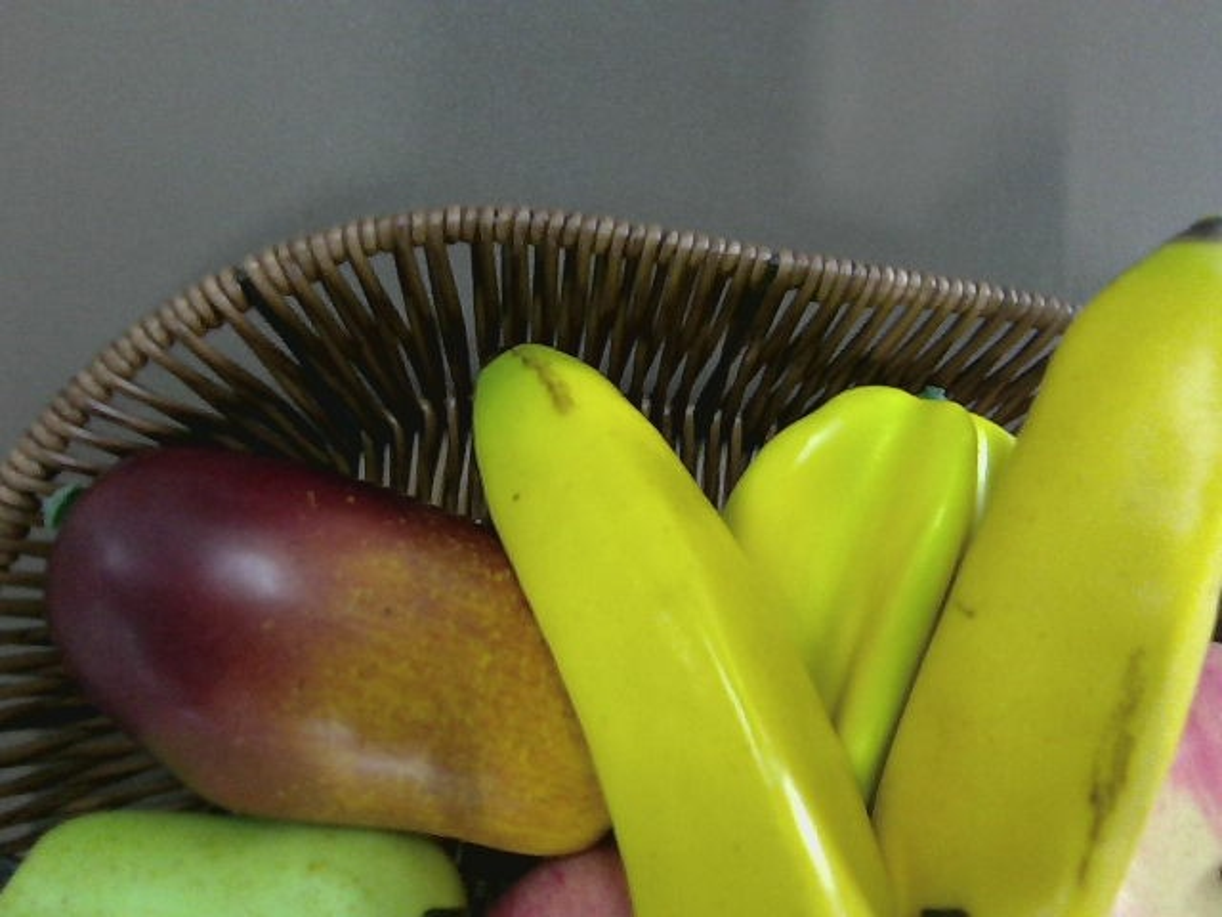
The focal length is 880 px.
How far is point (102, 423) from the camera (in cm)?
17.2
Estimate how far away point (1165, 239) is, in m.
0.234
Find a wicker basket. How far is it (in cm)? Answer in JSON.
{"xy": [333, 352], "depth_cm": 18.4}
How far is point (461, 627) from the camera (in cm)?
16.0
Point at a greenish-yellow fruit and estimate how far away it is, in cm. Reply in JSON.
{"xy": [107, 864], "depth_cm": 16.0}
